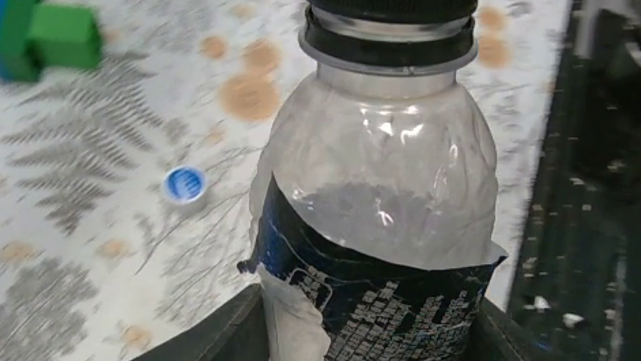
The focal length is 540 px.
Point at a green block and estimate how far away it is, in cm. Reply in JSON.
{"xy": [64, 34], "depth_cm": 36.9}
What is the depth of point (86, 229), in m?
0.352
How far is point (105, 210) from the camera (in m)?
0.359
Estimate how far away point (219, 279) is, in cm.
35.6
